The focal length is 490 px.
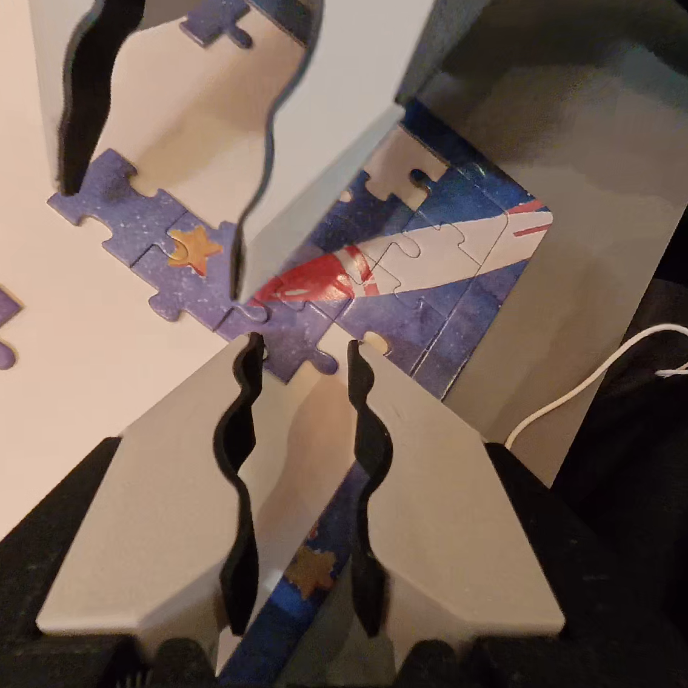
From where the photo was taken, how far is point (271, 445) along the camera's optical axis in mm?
145

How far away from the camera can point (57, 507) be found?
7.4 cm

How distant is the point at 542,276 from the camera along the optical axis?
198mm

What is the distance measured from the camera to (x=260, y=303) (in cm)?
15.8

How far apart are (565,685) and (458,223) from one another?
0.162 metres

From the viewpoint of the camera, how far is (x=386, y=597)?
2.70 inches

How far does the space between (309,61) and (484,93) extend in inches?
5.49

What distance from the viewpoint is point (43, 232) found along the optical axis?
14.5cm

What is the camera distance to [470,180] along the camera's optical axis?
20.1 cm

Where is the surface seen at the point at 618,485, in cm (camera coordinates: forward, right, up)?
(18.2, 10.0, -5.4)

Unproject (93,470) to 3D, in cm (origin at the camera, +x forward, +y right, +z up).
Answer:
(8.2, -4.5, -2.3)

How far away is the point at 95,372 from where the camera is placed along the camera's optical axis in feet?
0.447

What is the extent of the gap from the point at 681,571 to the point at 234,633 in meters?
0.135

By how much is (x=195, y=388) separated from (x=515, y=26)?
0.731 ft

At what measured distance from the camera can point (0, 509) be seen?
11.8cm

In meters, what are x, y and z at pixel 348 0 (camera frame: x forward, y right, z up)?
(0.097, 0.000, 0.062)
